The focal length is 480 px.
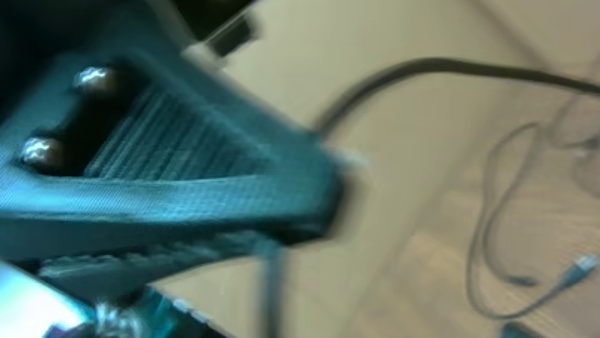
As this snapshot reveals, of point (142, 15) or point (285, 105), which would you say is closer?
point (142, 15)

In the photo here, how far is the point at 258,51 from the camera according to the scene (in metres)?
0.851

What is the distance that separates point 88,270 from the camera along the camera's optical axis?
0.115m

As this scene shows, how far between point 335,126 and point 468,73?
276 mm

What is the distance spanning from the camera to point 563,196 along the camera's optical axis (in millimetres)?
621

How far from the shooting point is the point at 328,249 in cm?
90.9

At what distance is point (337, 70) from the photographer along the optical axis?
34.35 inches

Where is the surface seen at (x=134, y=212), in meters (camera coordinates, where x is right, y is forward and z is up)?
(-0.033, 0.097, -0.009)

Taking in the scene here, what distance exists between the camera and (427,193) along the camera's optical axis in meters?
0.923

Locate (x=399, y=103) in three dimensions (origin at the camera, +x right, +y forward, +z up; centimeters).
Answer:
(18.6, 89.6, 12.4)

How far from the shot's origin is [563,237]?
1.881ft

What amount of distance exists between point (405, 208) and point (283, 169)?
2.795 feet

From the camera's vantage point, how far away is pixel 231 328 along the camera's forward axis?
0.905m

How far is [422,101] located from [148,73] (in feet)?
2.742

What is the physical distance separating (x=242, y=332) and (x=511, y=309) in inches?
20.22

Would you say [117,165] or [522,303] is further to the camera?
[522,303]

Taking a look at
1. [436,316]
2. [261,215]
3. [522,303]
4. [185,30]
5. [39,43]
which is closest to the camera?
[261,215]

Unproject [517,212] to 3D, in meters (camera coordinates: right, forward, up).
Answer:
(0.314, 0.681, -0.063)

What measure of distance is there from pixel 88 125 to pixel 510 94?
939 millimetres

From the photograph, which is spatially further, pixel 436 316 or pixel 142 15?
pixel 436 316

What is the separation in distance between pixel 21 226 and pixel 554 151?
73.8 cm

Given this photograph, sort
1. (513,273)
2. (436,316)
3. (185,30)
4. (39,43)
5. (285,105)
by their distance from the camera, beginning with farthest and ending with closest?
(285,105) → (436,316) → (513,273) → (185,30) → (39,43)

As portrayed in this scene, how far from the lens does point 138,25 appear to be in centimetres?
12.3
